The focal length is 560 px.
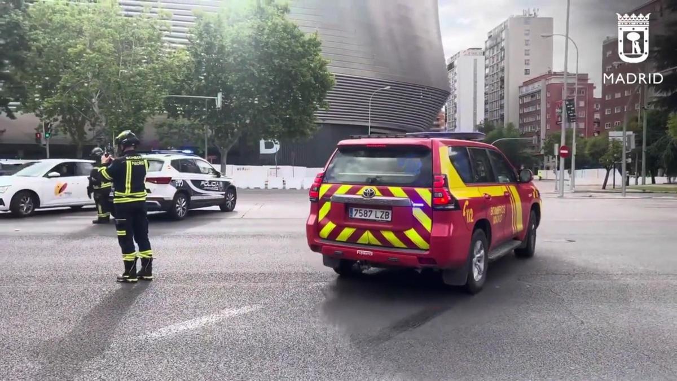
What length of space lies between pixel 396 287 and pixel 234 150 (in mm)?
47609

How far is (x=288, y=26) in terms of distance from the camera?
3556 cm

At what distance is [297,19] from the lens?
5206 cm

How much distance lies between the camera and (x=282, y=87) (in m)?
35.6

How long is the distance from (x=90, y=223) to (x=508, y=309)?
9.96m

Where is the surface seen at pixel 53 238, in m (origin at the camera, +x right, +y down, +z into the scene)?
(-5.06, 0.85, 9.98)

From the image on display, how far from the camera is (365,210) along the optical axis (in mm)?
5965

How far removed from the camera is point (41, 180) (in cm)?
1364

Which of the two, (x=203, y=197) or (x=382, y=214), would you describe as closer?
(x=382, y=214)

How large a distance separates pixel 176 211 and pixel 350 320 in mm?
9008

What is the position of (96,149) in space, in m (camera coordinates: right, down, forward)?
(-5.36, -0.90, 12.44)

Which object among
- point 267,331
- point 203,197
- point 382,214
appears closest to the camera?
point 267,331

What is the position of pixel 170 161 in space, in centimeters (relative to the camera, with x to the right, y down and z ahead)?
(-402, -70, 1341)

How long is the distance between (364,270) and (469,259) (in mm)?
1760

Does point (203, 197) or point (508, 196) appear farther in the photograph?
point (203, 197)

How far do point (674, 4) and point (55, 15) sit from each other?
4257 centimetres

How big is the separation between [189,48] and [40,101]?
976cm

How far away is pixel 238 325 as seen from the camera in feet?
16.3

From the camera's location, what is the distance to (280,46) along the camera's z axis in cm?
3441

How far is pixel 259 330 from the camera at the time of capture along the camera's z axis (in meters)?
4.85

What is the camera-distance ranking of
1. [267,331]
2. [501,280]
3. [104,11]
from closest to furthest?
[267,331] < [501,280] < [104,11]

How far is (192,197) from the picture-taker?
13859 millimetres

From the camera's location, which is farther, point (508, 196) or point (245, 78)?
point (245, 78)
